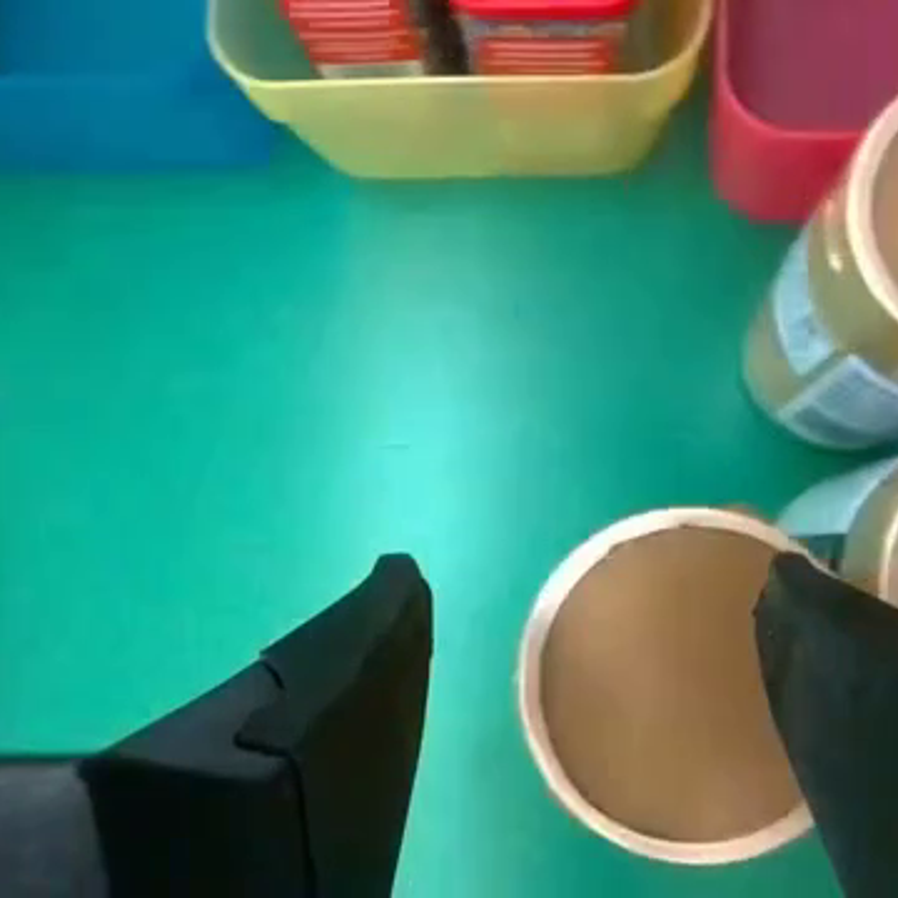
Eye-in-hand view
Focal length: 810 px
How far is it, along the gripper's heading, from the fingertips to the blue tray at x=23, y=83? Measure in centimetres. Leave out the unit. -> 13.8
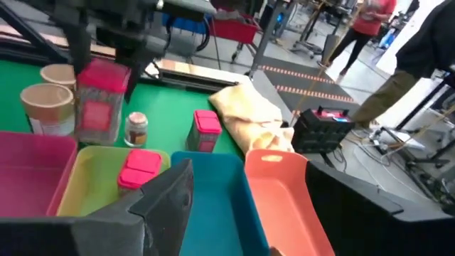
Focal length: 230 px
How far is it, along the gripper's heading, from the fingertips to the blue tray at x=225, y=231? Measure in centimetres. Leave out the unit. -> 19.6
